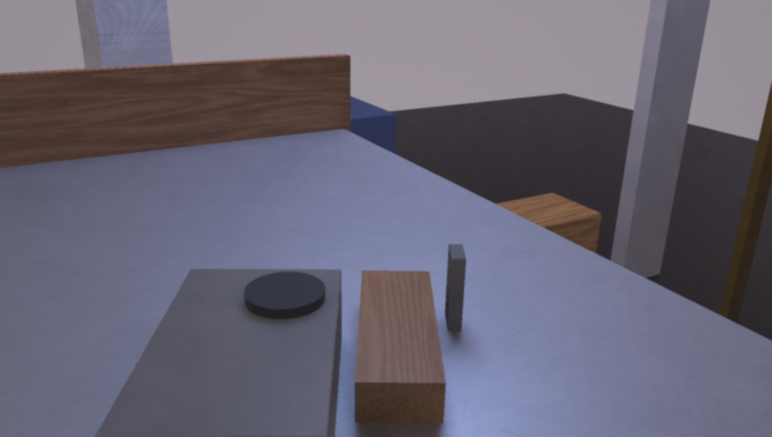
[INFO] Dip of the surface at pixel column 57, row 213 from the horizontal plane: 0 degrees
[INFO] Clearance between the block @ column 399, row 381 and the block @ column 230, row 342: 0.011 m
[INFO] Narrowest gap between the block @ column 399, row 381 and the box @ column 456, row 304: 0.012 m
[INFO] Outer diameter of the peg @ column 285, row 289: 0.052 m
